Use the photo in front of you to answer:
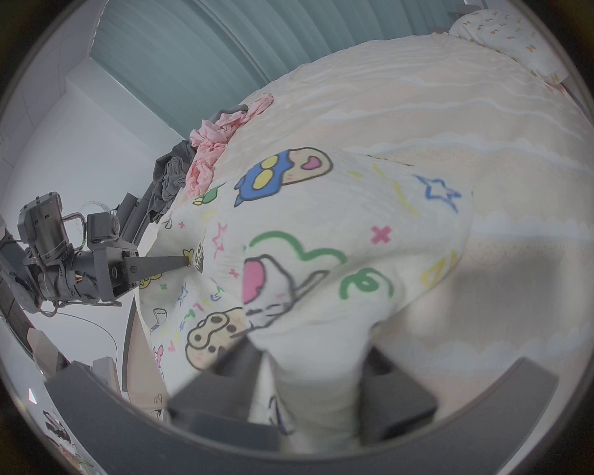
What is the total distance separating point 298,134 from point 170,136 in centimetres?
264.4

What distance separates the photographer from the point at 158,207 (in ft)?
1.633

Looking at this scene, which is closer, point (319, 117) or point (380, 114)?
point (380, 114)

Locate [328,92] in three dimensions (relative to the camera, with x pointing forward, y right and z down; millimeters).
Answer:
(231, 59, -270)

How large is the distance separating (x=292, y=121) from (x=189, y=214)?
0.220 metres

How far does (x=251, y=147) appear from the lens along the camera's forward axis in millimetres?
270

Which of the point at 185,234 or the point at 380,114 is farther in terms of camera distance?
the point at 185,234

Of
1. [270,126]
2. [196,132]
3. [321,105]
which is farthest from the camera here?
[196,132]

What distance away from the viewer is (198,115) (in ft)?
4.635

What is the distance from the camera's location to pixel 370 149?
0.127 m

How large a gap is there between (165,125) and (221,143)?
234.7 cm

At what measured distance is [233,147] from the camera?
0.356 meters

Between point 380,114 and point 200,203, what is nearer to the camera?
point 380,114

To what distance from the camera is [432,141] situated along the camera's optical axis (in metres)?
0.097

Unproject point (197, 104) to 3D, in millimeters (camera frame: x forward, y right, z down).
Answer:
(1264, -1097, -1479)

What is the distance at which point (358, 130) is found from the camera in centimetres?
14.6

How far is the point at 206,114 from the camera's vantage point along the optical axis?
1.394 m

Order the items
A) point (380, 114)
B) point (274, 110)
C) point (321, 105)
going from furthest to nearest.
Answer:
1. point (274, 110)
2. point (321, 105)
3. point (380, 114)

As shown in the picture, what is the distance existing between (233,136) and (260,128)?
16.7 centimetres

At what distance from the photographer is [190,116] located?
142.8 centimetres

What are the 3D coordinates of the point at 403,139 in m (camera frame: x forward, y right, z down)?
(0.112, 0.096, -0.087)

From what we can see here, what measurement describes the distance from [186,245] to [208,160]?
11.73 inches

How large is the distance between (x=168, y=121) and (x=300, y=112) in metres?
2.565
